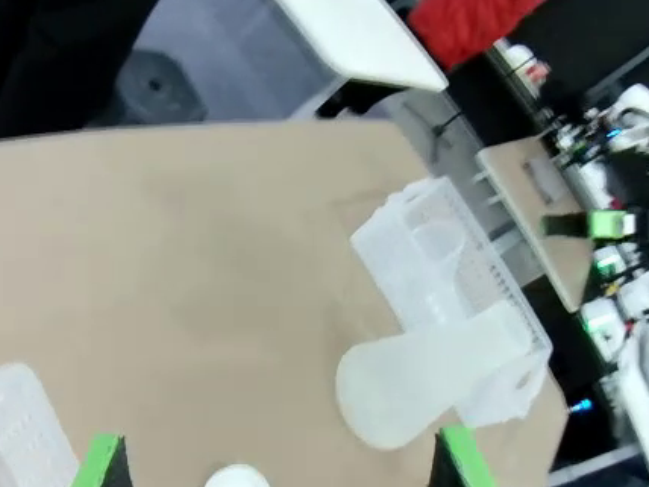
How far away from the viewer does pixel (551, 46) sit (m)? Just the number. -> 4.01
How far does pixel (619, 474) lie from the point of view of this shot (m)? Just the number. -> 2.02
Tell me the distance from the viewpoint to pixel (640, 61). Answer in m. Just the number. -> 3.69
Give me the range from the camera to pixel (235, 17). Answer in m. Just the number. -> 2.77
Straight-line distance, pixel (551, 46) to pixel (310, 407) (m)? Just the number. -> 4.39
